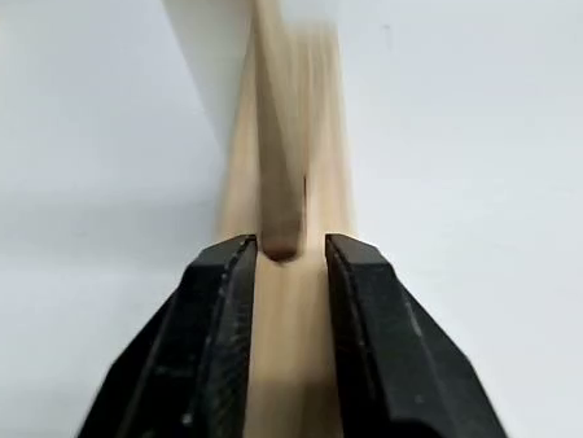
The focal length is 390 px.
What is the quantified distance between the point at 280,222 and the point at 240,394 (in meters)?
0.058

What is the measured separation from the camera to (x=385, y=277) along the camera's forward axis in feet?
0.233

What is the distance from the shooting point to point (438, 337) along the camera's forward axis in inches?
2.47

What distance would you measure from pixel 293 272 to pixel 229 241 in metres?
0.028

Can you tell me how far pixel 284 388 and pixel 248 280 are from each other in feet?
0.084

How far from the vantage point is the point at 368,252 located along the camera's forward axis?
81 millimetres

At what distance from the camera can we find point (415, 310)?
0.067 metres

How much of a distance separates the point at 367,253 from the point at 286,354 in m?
0.032

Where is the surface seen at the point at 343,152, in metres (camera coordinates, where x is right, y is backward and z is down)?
(0.019, -0.147, -0.025)

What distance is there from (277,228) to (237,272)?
4.3 centimetres

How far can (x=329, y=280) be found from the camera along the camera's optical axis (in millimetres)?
86

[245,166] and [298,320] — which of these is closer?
[298,320]

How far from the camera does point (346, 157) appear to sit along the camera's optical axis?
0.145 meters

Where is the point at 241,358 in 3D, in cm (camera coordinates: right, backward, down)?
(-1.0, -7.4, 2.7)

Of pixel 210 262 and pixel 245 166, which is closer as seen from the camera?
pixel 210 262

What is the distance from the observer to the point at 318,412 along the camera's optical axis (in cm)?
8.3

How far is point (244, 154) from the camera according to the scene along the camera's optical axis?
0.454ft

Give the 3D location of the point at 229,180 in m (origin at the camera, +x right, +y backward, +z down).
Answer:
(-0.021, -0.133, -0.013)

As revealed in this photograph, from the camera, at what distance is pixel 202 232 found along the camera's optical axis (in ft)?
0.402
